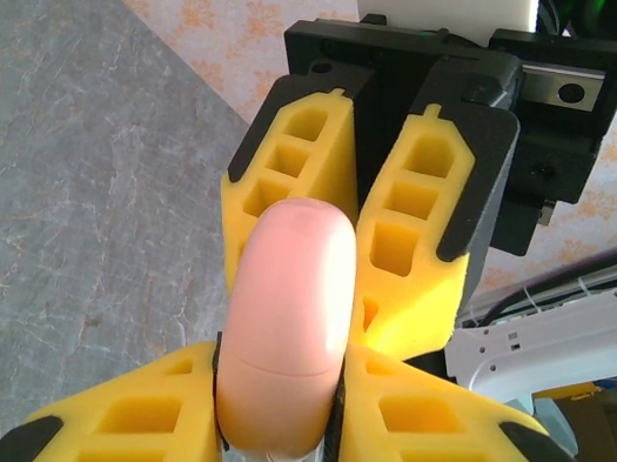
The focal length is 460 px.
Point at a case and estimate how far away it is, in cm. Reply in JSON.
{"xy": [290, 326], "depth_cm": 6.9}
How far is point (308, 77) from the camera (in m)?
0.136
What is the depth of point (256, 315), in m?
0.070
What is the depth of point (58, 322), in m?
0.350
